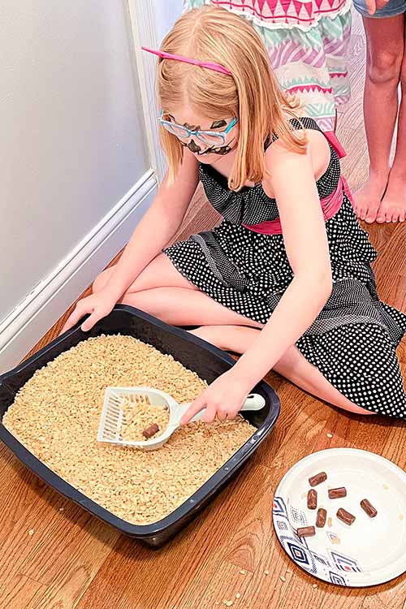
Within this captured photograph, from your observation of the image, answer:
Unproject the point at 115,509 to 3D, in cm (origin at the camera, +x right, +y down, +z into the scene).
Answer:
(-14, 33, 113)

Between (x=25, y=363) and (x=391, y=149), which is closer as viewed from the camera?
(x=25, y=363)

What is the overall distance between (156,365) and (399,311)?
52 centimetres

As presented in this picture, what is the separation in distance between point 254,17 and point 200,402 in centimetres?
83

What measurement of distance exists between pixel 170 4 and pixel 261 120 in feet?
2.56

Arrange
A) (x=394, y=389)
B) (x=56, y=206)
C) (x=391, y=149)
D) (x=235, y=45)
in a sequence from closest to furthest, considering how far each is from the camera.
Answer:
1. (x=235, y=45)
2. (x=394, y=389)
3. (x=56, y=206)
4. (x=391, y=149)

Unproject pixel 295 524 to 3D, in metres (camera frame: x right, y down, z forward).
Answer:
(0.16, 0.37, 1.17)

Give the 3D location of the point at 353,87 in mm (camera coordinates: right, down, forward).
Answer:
(490, -706, 2270)

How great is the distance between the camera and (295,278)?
120 cm

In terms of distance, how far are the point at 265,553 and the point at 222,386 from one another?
0.92ft

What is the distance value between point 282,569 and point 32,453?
0.45 meters

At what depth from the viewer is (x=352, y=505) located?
1194 mm

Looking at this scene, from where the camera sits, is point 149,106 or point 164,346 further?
point 149,106

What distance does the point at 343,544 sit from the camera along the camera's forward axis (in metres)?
1.15

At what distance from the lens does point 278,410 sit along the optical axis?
1193mm

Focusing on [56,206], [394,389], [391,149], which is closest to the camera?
[394,389]

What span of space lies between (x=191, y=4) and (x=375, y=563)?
3.88 ft

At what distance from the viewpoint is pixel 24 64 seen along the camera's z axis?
1.33 metres

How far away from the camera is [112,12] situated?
1.54 m

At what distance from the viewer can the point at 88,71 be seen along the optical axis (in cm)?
152

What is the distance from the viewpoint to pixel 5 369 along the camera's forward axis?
1.49 m

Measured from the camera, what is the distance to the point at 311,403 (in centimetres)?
137

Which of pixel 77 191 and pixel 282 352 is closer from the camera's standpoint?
pixel 282 352
